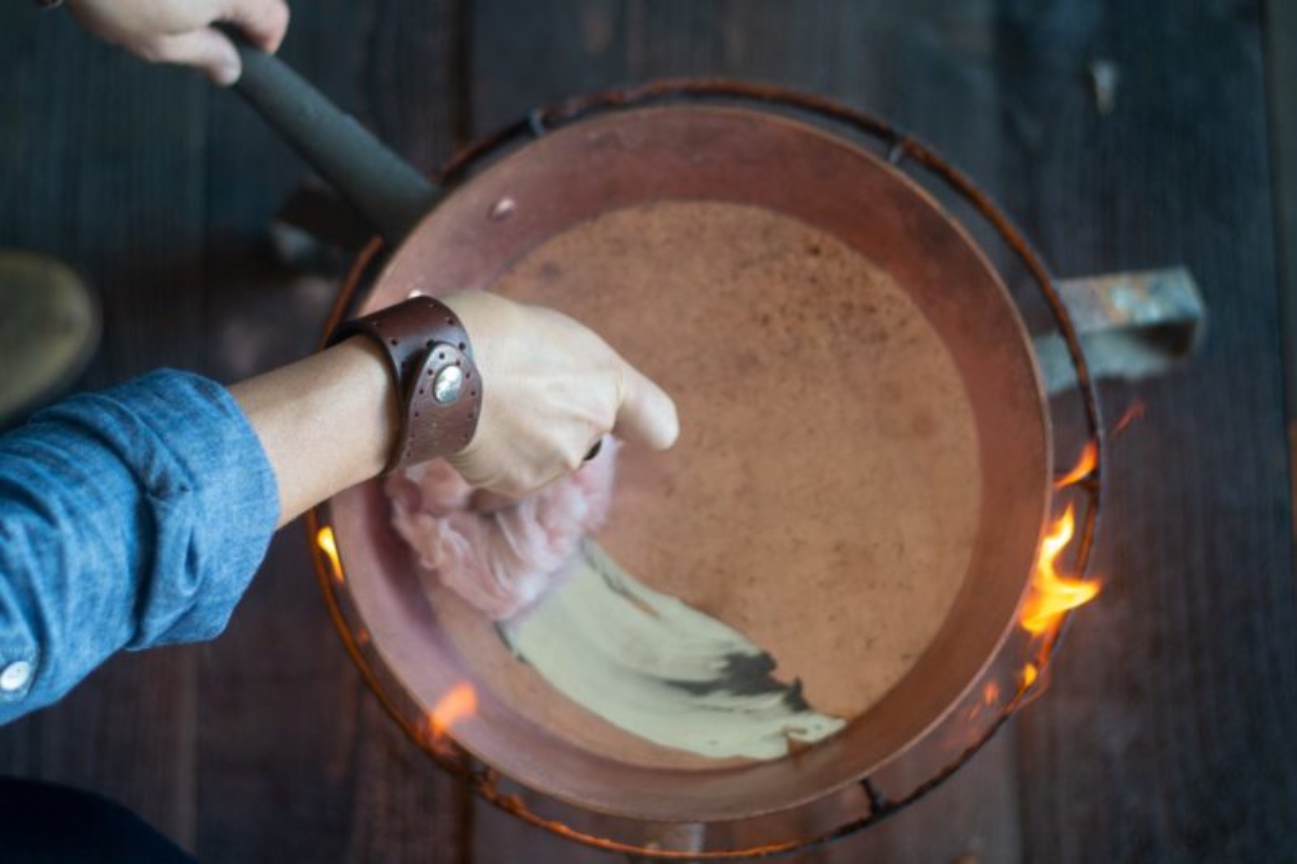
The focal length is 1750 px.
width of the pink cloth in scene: 0.091 m
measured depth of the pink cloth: 0.781 m
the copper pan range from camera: 0.794 m
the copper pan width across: 0.318 m
